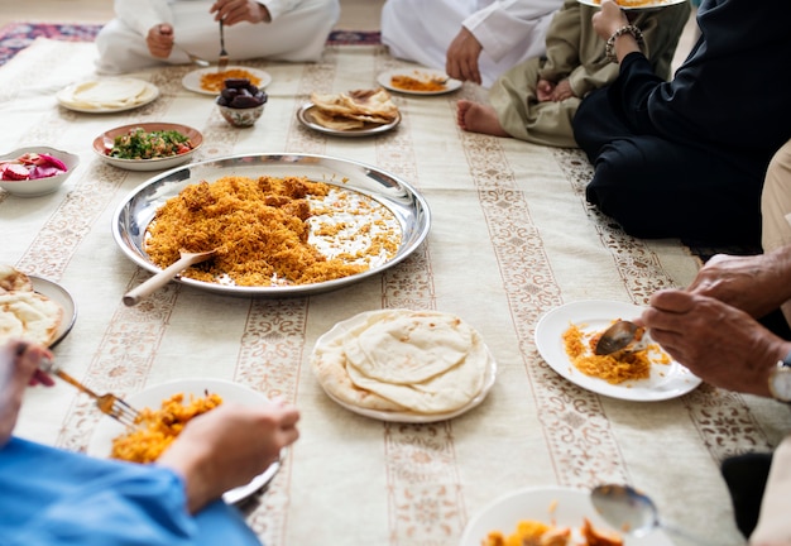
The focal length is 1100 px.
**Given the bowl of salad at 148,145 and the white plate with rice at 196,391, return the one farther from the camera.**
bowl of salad

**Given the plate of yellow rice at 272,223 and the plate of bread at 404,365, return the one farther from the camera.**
plate of yellow rice

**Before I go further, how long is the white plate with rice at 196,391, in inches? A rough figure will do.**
10

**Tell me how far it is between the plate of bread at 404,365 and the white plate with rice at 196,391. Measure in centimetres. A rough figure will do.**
29

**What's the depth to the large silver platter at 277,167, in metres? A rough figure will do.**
2.06

